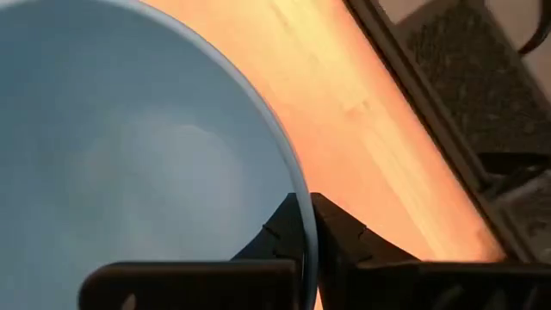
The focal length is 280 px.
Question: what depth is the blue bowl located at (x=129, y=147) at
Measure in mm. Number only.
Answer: 146

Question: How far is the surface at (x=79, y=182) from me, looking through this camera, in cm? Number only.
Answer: 14.5

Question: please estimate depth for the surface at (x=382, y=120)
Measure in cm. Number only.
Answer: 29.8

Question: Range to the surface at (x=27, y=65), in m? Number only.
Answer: 0.113

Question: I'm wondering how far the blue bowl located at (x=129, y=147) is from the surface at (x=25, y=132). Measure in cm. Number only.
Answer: 4.5

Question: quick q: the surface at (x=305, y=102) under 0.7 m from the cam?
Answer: yes

